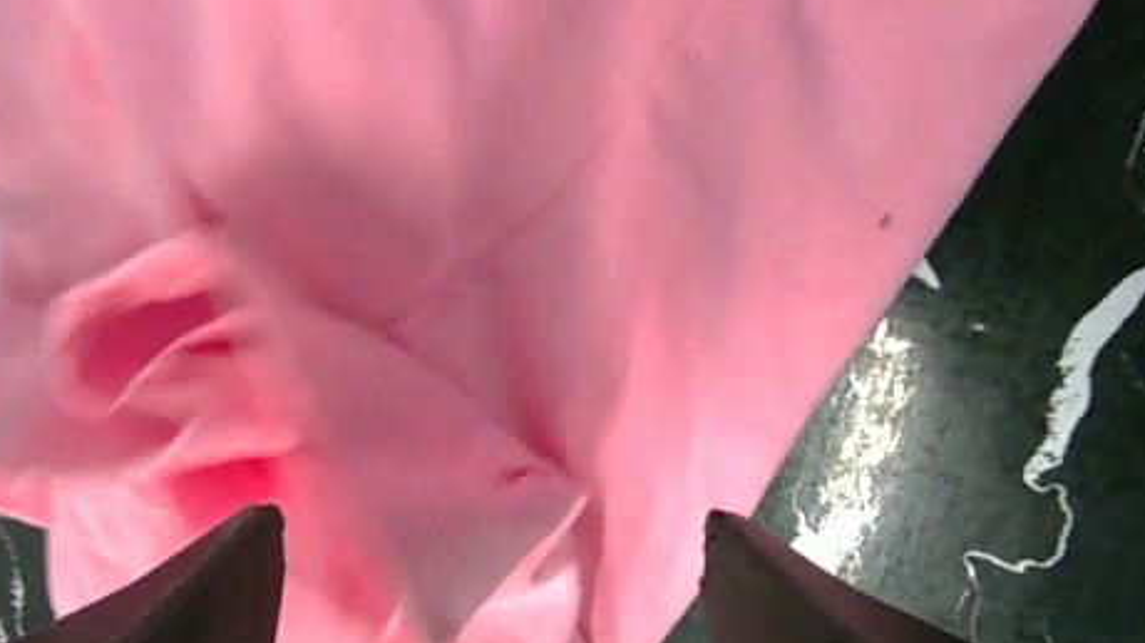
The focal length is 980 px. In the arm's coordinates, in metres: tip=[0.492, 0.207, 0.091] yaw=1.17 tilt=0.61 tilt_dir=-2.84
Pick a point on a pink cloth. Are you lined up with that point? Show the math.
Pink cloth: at (463, 167)
Where the gripper would land if lowered vertically: (631, 368)
Offset right in the image ≈ -0.036 m
Offset up in the image ≈ 0.042 m
Image right, in the arm's axes = (cos(yaw), sin(yaw)) = (cos(1.17), sin(1.17)) = (0.390, 0.921)
Image up, in the arm's axes = (-sin(yaw), cos(yaw)) = (-0.921, 0.390)
Move = offset right · image right + offset up · image up = -0.036 · (0.390, 0.921) + 0.042 · (-0.921, 0.390) = (-0.053, -0.017) m
Goal = tip + move = (0.492, 0.207) + (-0.053, -0.017) = (0.439, 0.190) m
Distance to move = √((-0.053)² + (-0.017)²) = 0.056 m
Lined up (within 0.02 m)? 0.056 ≥ 0.02, so no
